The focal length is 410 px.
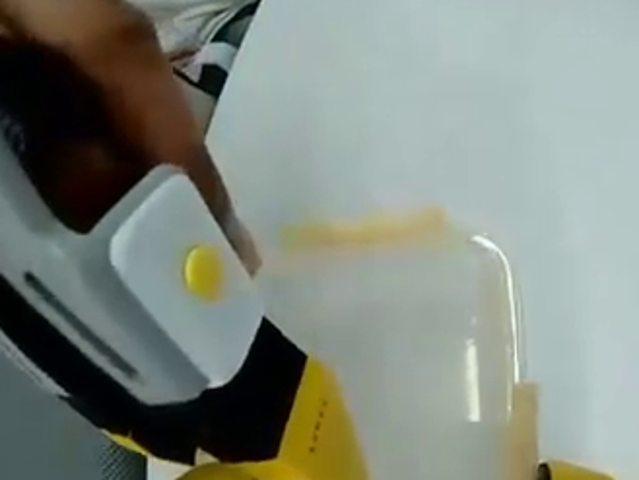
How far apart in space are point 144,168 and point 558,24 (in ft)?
1.09

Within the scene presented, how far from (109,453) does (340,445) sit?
236 millimetres

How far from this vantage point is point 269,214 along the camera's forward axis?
0.27m

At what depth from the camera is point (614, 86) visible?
21.2 cm

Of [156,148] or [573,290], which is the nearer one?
[156,148]

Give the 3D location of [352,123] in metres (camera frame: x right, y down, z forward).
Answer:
(0.021, -0.082, 0.279)

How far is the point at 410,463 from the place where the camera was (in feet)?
0.55

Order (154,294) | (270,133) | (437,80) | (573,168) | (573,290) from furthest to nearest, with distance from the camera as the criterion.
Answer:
1. (270,133)
2. (437,80)
3. (573,168)
4. (573,290)
5. (154,294)

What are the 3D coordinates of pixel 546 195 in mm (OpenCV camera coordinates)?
(123, -26, 199)

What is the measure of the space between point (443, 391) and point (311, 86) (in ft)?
0.82

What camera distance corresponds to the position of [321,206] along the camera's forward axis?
10.02 inches

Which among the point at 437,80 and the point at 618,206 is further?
the point at 437,80

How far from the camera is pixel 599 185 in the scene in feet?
0.62

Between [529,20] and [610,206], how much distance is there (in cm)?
18.7

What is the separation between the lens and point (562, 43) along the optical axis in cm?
24.6

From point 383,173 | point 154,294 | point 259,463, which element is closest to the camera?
point 154,294

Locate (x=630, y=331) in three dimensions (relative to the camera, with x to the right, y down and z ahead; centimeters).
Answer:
(14.6, 4.3, 15.0)

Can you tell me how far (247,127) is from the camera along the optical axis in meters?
0.32

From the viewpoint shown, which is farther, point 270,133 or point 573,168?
point 270,133

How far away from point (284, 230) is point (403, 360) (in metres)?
0.11

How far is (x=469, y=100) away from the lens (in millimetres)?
250

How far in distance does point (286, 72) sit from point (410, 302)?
0.24 meters

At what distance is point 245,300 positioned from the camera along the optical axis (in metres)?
0.06
